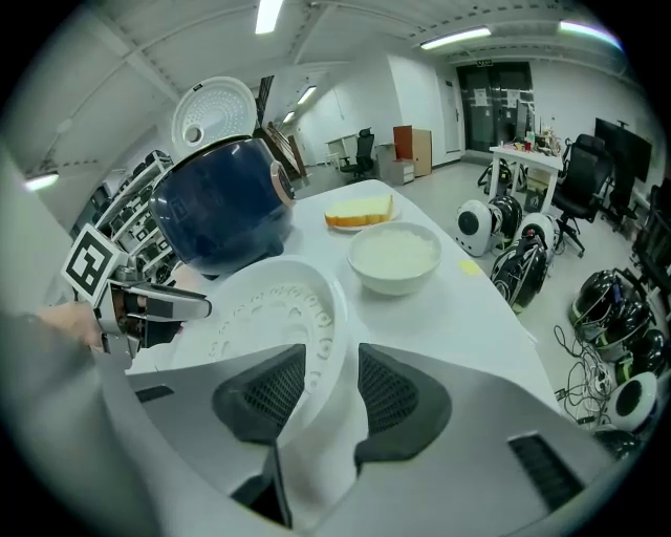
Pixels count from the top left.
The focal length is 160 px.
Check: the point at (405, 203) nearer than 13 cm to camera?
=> no
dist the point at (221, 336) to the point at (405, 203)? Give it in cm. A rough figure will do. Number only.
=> 41
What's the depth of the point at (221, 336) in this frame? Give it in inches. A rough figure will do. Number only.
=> 7
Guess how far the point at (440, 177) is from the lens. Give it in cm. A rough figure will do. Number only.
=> 241
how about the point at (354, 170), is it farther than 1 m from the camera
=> yes
